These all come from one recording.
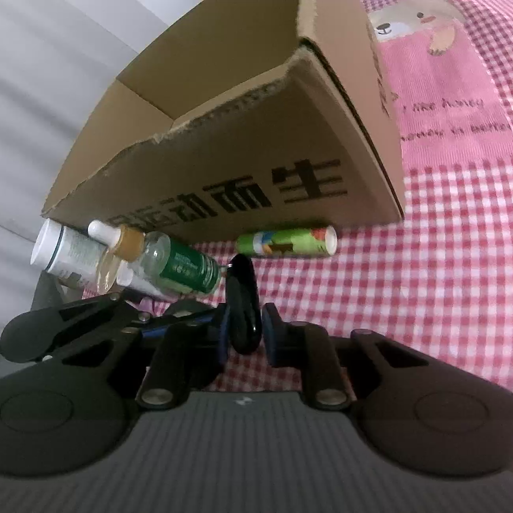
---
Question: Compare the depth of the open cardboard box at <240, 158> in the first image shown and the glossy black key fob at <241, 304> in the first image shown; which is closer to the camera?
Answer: The open cardboard box

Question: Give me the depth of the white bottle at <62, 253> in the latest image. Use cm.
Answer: 23.1 cm

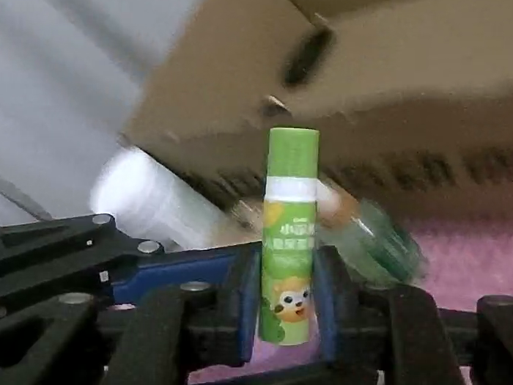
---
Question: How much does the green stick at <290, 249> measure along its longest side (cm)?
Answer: 4.9 cm

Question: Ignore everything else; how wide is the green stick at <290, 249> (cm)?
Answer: 1.2 cm

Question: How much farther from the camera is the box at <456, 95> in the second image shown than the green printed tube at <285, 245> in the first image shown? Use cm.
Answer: 3.2 cm

